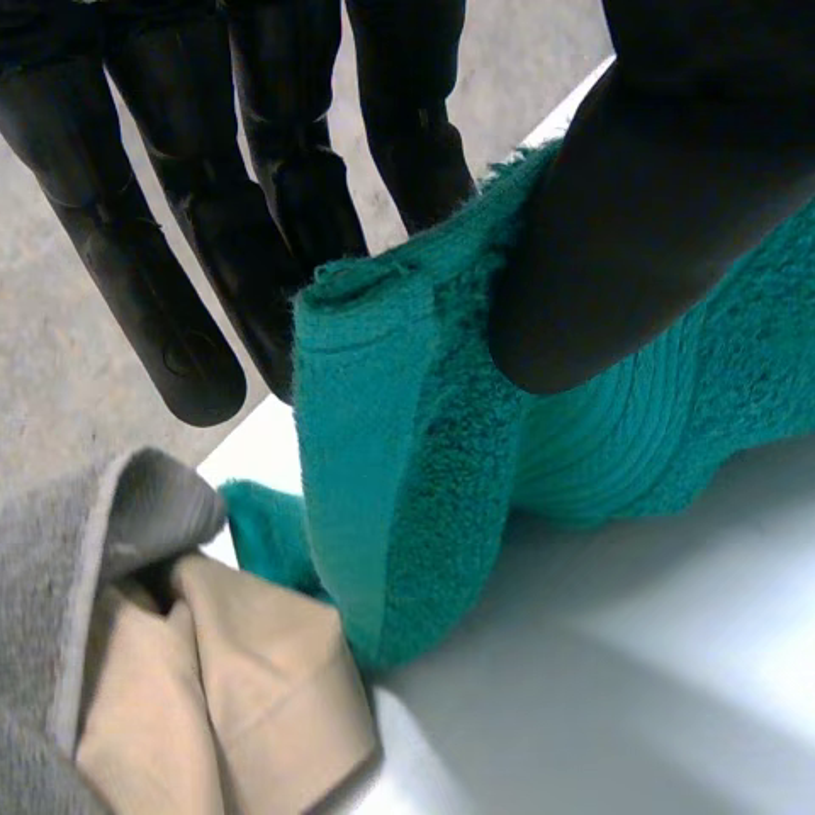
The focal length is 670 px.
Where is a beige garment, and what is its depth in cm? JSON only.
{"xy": [228, 705], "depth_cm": 23.2}
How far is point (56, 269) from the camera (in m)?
0.656
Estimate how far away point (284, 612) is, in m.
0.275
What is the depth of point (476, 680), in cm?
24.3
